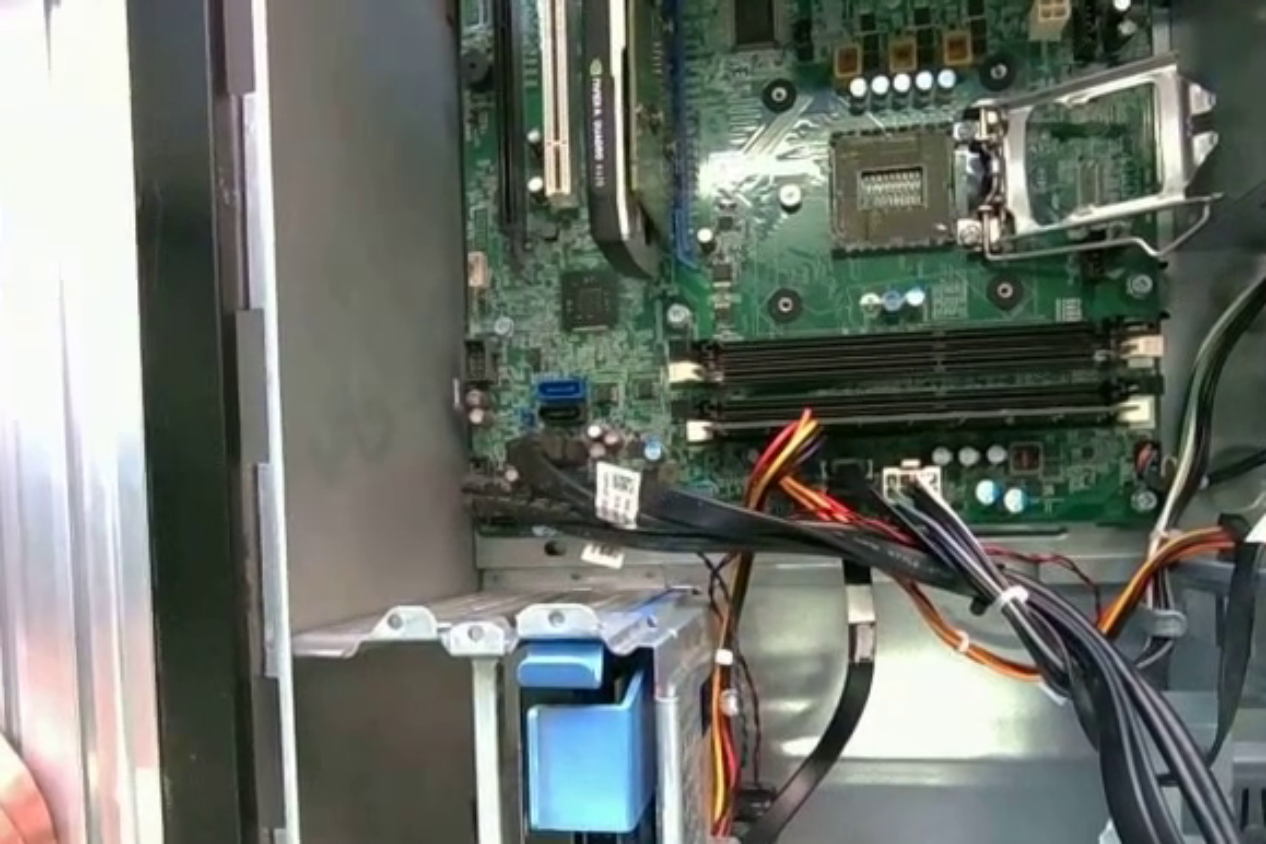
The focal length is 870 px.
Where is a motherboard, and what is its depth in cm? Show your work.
Position in the image: (724, 191)
Edge pixels: (469, 263), (1159, 263)
Size in the image = 1159 − 469 = 690 px
Real size ≈ 24.2 cm
Depth = focal length × real size / size in the image = 870 × 24.2 / 690 = 30.5 cm
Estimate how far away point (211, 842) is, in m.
0.176
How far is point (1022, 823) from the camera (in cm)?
31.6
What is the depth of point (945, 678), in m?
0.319
